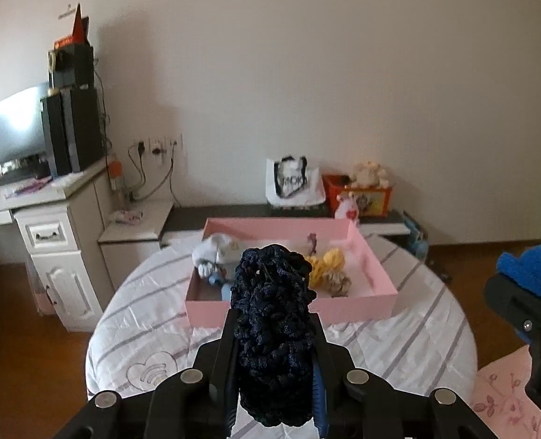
Need to know the nearer one: the pink rectangular tray seen at (356,309) or the round striped-cloth table seen at (386,360). Answer in JSON.
Answer:
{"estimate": "round striped-cloth table"}
Would you say the point at (428,407) sits under 0.03 m away from the camera? Answer in JSON.
Answer:
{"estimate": false}
What's farther from the viewpoint: the point at (56,223) or the point at (326,196)? Answer in JSON.
Answer:
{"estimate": "point at (326,196)"}
The pink rectangular tray seen at (356,309) from the point at (67,358), distance? Use m. Answer in JSON.
Answer:
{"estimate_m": 1.50}
is the point at (203,129) behind the point at (270,419) depth-wise
Answer in JSON.
Answer:
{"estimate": true}
